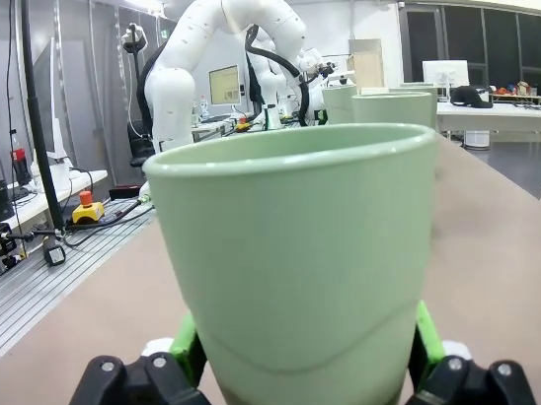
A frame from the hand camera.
In the actual world, the point at (434, 14) is how far from the point at (367, 22)?

1.13 metres or so.

What is the distance between the camera and the point at (434, 14)?

Approximately 4.64 metres.

Could you check which is nearer to the camera, the point at (45, 92) or the point at (367, 22)?

the point at (45, 92)

What's the length of the vector from the point at (361, 109) to the point at (474, 76)?

approx 5.84 metres

i need the depth for the point at (474, 76)

About 4.81 metres.

Is the point at (122, 155) more distant from the camera than 10 metres? Write 1 for yes and 0 for no.

0

